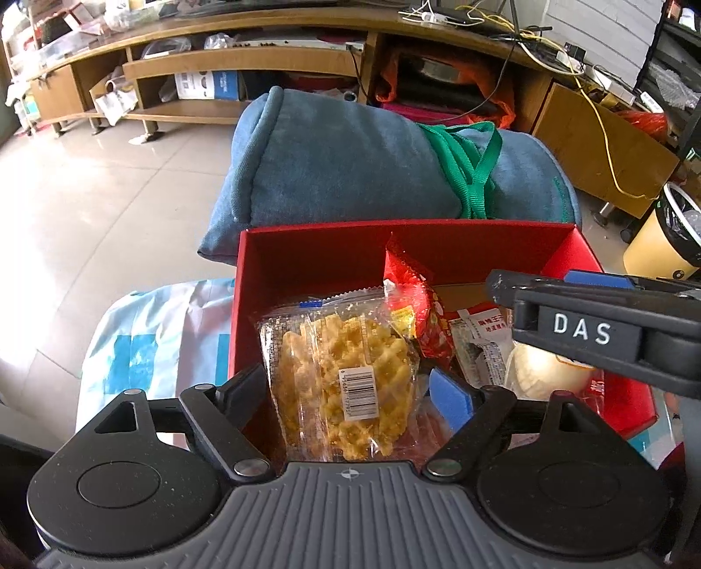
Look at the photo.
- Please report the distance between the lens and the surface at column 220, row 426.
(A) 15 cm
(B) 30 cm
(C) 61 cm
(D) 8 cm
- (D)
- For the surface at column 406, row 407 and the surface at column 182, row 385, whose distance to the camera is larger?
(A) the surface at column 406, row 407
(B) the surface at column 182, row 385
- (B)
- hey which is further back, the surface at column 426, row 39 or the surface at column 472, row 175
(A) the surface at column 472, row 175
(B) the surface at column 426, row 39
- (B)
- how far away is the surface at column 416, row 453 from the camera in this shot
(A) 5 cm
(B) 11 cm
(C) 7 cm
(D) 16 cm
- (D)
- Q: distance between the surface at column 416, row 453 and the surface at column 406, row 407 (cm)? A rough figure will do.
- 3 cm
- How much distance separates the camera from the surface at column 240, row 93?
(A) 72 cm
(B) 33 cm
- (A)
